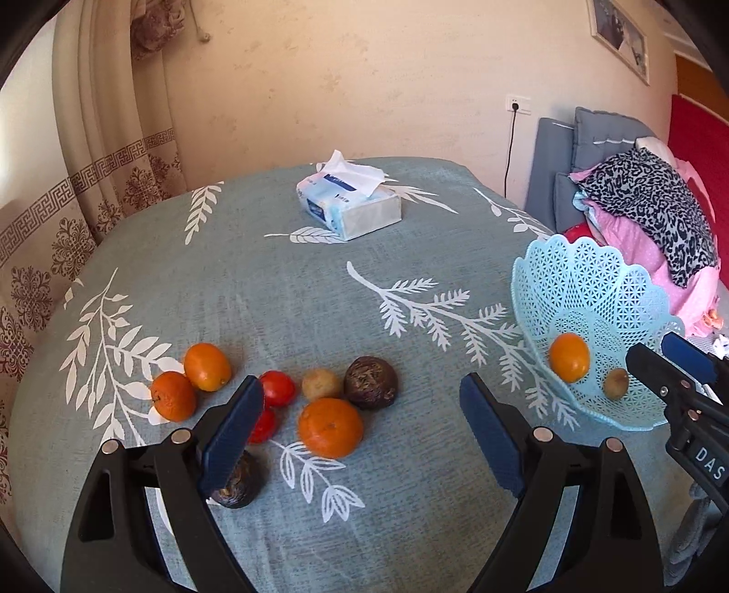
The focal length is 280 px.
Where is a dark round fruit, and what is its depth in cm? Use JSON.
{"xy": [370, 382], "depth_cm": 18.1}
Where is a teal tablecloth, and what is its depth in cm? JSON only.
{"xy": [274, 291], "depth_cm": 27.4}
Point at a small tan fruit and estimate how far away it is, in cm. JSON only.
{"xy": [321, 385], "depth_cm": 17.8}
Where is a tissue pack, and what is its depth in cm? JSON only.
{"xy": [351, 205], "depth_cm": 30.8}
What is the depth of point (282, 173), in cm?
45.4
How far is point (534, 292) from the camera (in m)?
0.23
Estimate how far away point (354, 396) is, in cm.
18.0
